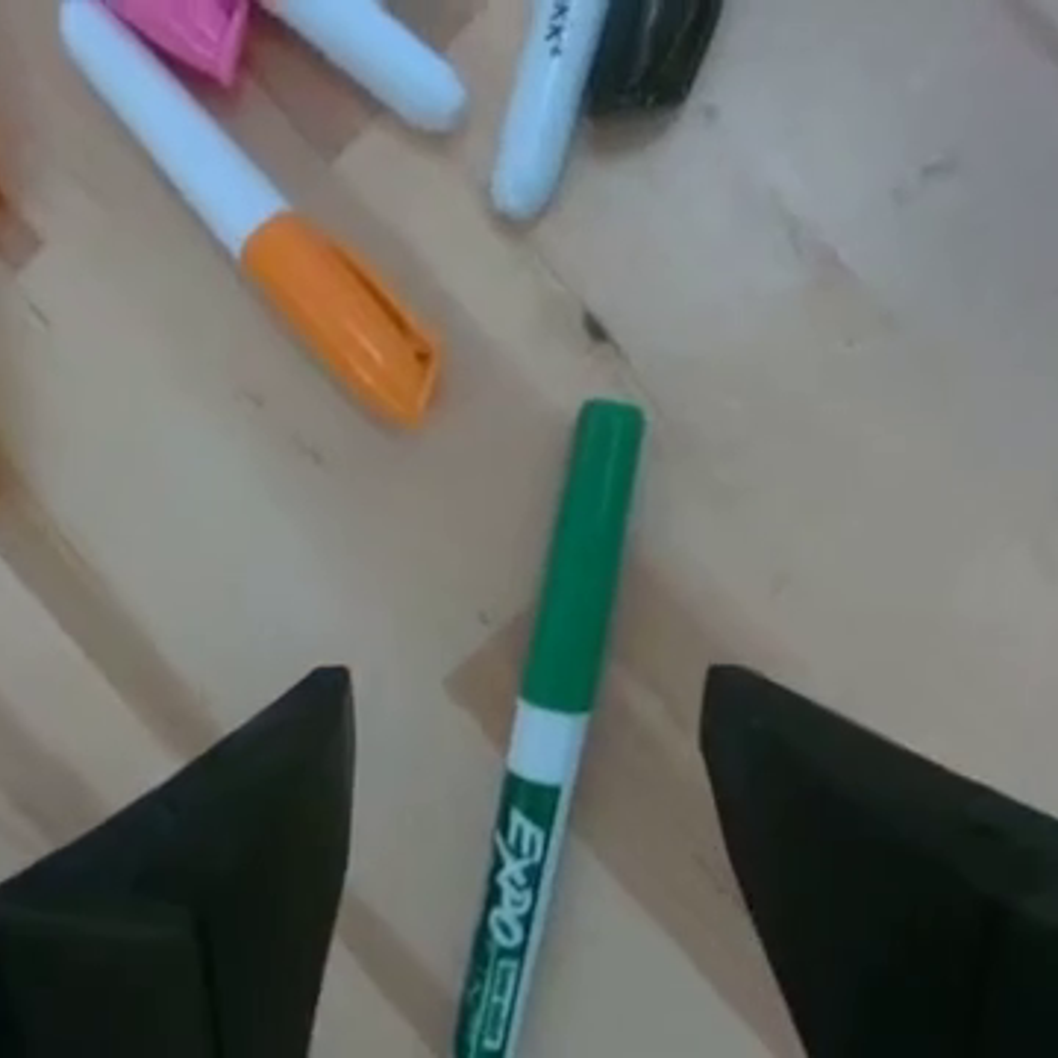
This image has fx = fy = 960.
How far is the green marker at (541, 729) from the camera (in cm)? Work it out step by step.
Physical span: about 1.1 cm
Edges: (514, 724), (586, 738)
Apparent span = sqrt((586 - 514)^2 + (738 - 724)^2) = 73 px
Distance from the camera = focal length * physical span / apparent span = 960 * 1.1 / 73 = 14.5 cm
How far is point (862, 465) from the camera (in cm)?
14.3
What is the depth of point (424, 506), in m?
0.15
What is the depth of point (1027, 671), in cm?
14.1
